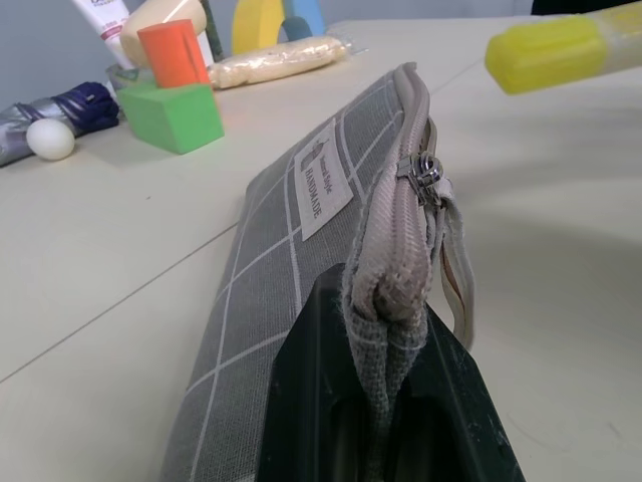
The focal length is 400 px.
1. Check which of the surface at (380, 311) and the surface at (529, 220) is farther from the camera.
the surface at (529, 220)
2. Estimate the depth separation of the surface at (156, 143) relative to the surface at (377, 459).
0.343 m
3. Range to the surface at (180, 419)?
0.137 m
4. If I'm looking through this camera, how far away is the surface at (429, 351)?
0.063 m
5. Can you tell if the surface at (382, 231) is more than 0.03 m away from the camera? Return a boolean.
true
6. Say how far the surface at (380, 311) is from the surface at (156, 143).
0.403 m
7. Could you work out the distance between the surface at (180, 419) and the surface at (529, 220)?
0.189 m
